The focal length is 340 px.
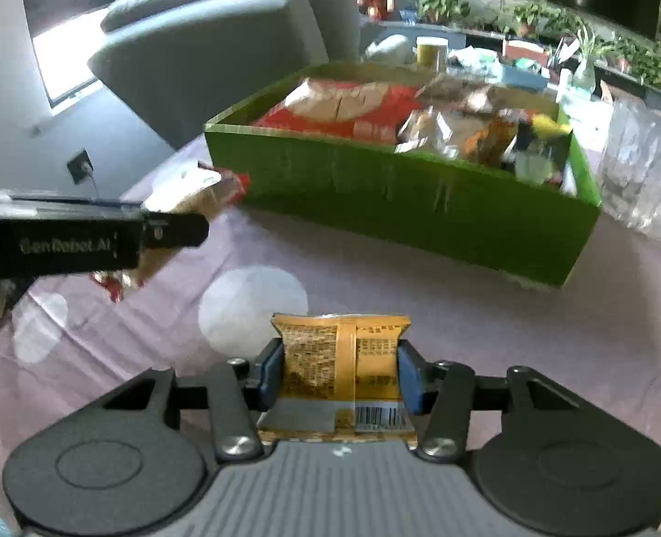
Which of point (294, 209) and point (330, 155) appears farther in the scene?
point (294, 209)

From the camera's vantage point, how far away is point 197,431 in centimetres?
14.4

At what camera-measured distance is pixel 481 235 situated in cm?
19.3

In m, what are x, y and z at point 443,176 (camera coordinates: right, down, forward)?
(0.062, -0.051, 0.179)

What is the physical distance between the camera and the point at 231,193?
177 mm

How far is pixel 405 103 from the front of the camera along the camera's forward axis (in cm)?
23.3

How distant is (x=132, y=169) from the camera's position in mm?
1065

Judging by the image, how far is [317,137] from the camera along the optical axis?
19.9 cm

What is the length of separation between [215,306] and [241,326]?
25 millimetres

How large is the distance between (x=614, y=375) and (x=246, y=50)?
0.60m

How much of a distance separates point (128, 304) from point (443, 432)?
220mm

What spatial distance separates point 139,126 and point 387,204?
1.20 metres

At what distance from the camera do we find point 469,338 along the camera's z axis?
17.4cm

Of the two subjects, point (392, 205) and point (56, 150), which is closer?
point (392, 205)

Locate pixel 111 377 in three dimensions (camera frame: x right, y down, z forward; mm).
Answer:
(-131, 66, 168)

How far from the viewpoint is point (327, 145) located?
200mm

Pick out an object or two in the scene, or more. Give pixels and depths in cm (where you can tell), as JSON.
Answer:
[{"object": "yellow-orange snack packet", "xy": [343, 359], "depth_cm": 12.1}, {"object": "box", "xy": [405, 197], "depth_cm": 20.0}, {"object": "clear glass pitcher", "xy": [637, 174]}, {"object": "purple tablecloth", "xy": [498, 327], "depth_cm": 17.7}]
